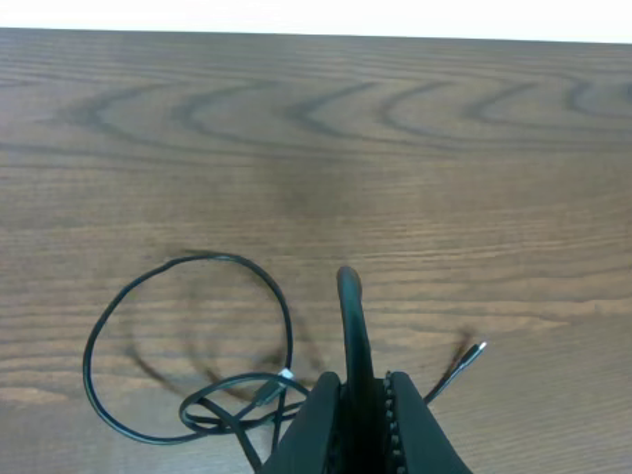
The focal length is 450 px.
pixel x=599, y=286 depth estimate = 443 mm.
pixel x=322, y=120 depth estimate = 470 mm.
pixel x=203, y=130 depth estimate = 451 mm.
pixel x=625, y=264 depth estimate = 455 mm.
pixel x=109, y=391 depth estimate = 370 mm.
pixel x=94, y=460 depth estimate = 354 mm.
